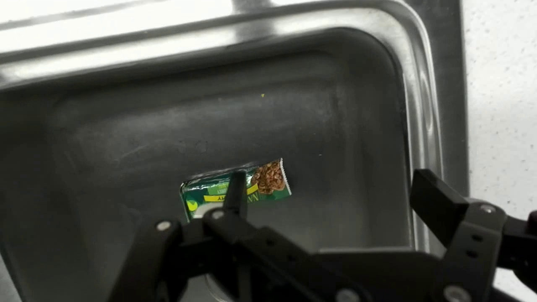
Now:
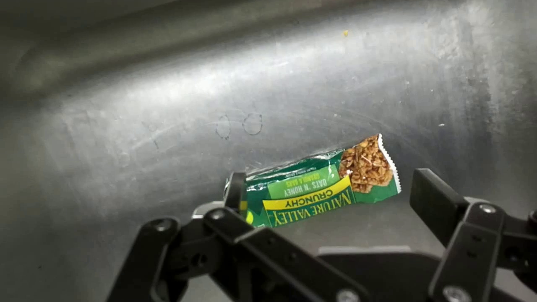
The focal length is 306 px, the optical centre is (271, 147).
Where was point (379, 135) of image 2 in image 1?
[281, 158]
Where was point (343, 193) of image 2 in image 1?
[253, 194]
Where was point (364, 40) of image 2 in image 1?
[274, 100]
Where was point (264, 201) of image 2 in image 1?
[204, 196]
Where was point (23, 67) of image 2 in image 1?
[54, 107]
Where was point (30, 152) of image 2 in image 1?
[56, 158]
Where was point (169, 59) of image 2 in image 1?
[148, 103]
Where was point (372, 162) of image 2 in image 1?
[273, 176]
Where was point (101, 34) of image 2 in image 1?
[105, 88]
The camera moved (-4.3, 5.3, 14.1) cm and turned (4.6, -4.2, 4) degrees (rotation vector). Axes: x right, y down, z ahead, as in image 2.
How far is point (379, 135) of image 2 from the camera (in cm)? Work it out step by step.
Same point in image 1: (281, 158)
Lens distortion: small
Without the rotation = (281, 158) rotated by (-4.6, 4.2, -4) degrees = (305, 181)
Parallax in x = 305 - 379 = -74 px
Pixels from centre = 305 - 271 = 34 px
Depth = (focal length · move right - pixels from centre · move ahead) / parallax = (306 · (-4.3) - 34 · 14.1) / (-74) = (-1315.8 - 479.4) / (-74) = -1795.2 / (-74) = 24.3 cm
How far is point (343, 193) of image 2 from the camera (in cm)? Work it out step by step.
Same point in image 1: (253, 194)
Lens distortion: small
Without the rotation = (253, 194) rotated by (-4.6, 4.2, -4) degrees = (280, 220)
Parallax in x = 280 - 343 = -63 px
Pixels from centre = 280 - 271 = 9 px
Depth = (focal length · move right - pixels from centre · move ahead) / parallax = (306 · (-4.3) - 9 · 14.1) / (-63) = (-1315.8 - 126.9) / (-63) = -1442.7 / (-63) = 22.9 cm
